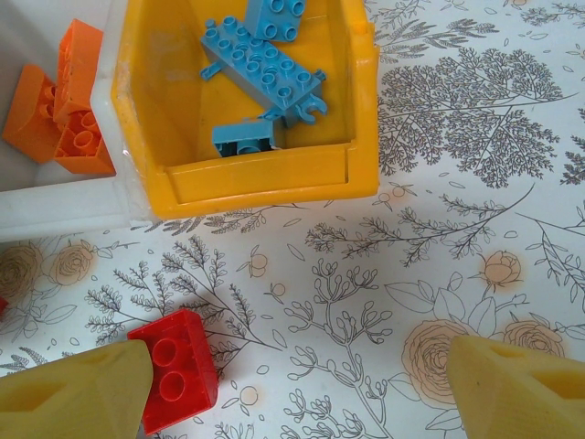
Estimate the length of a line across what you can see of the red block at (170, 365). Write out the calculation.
Physical size: about 4.6 cm
Opposite edges: (158, 321), (185, 418)
Size in pixels = sqrt((185 - 158)^2 + (418 - 321)^2) = 101 px
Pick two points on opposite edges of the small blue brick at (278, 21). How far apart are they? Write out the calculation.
Physical size: about 3.6 cm
Opposite edges: (245, 21), (300, 21)
Size in pixels = 300 - 245 = 55 px
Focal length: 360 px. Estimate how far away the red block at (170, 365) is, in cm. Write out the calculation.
Depth = focal length * physical size / size in pixels = 360 * 4.6 / 101 = 16.4 cm
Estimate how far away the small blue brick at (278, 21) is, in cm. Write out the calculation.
Depth = focal length * physical size / size in pixels = 360 * 3.6 / 55 = 23.6 cm
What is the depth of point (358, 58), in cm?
15.4
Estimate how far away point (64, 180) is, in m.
0.245
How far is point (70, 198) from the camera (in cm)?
19.1
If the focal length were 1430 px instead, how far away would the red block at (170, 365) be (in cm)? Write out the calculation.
Depth = focal length * physical size / size in pixels = 1430 * 4.6 / 101 = 65.1 cm
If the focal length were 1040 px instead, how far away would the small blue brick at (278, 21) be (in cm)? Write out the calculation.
Depth = focal length * physical size / size in pixels = 1040 * 3.6 / 55 = 68.1 cm
